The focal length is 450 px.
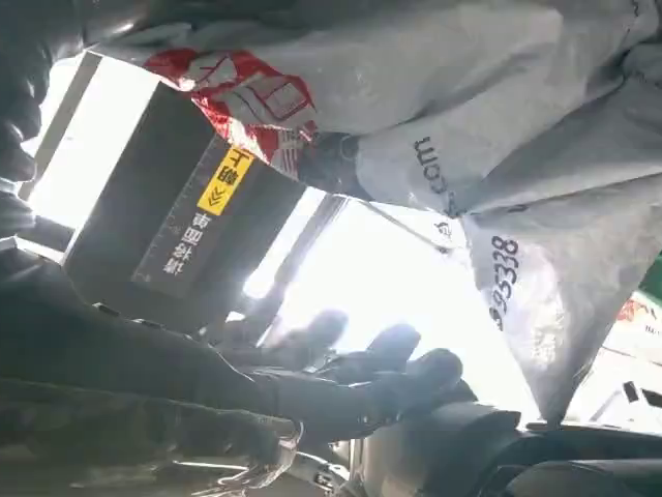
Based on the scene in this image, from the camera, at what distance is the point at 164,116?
0.34m

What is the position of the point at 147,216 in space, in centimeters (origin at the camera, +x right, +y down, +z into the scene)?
(-14.6, -2.5, 35.8)

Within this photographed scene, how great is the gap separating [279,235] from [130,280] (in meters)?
0.13

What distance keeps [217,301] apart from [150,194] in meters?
0.11

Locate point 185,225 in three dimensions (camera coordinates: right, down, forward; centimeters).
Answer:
(-11.9, -1.9, 37.1)

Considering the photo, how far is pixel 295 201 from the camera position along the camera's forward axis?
1.301ft

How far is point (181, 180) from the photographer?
35.7cm

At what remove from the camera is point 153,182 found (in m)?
0.35

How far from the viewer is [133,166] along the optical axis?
0.34 meters

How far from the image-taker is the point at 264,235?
397 mm

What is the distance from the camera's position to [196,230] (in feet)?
1.23

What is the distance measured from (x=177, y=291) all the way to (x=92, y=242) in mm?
77

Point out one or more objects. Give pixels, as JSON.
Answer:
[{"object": "parcel", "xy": [521, 155]}]

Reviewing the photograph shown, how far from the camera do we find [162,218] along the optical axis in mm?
363
